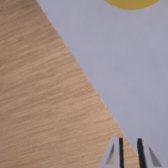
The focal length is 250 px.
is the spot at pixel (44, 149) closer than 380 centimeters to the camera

yep

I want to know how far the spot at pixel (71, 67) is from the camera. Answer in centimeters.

138.5 centimeters

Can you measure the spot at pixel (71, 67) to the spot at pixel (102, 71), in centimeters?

118.4 centimeters

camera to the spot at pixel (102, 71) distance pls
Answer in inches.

8.1 inches

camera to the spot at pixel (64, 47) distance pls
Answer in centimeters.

130.7 centimeters

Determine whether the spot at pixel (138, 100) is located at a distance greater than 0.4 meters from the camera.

nope

